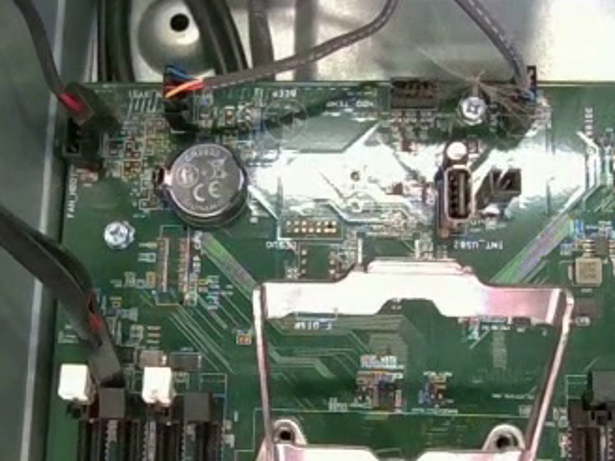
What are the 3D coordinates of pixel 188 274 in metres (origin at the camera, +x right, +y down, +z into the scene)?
(-0.032, 0.012, 0.198)

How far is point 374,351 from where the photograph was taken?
19.0 cm

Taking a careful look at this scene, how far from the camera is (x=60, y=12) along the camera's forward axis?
8.25 inches

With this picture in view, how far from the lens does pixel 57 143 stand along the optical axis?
0.669 feet

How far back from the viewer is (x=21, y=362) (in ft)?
0.60

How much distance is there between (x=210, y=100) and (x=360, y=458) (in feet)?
0.34

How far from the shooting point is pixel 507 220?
7.73 inches

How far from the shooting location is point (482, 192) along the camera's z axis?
195 mm

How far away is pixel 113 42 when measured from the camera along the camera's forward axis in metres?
0.23

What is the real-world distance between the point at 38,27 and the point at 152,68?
0.07 metres

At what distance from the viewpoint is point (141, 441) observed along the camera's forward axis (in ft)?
0.60

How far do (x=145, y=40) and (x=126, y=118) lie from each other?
3.6cm

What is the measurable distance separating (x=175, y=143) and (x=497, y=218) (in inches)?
3.52

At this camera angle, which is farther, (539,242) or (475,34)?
(475,34)

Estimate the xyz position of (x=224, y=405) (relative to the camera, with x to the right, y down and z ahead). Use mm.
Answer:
(-22, 45, 189)

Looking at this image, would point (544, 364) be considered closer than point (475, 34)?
Yes
